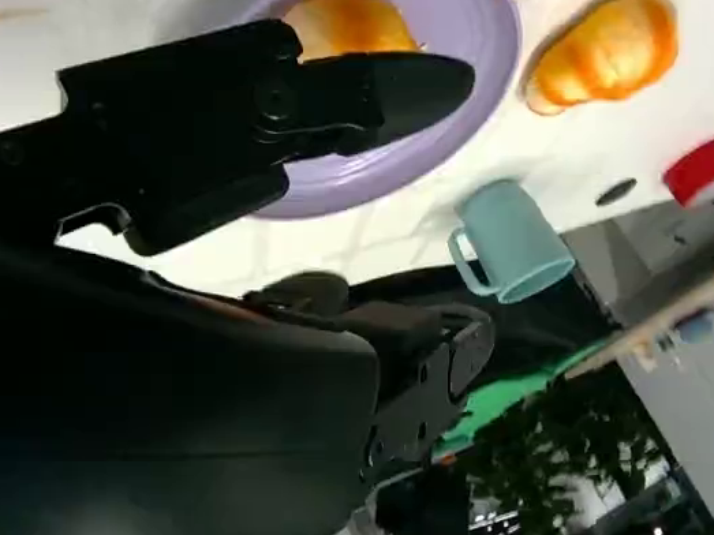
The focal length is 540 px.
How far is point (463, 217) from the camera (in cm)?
51.2
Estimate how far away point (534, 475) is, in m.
3.742
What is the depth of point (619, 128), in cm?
50.9
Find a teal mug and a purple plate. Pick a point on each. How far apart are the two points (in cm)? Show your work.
Teal mug: at (522, 254), depth ≈ 46.0 cm
Purple plate: at (459, 10), depth ≈ 27.8 cm
Gap in the image plane ≈ 15.7 cm
Depth gap = 46.0 - 27.8 = 18.2 cm
Total distance = √(gap in the image plane² + depth gap²) = √(15.7² + 18.2²) = 24.0 cm
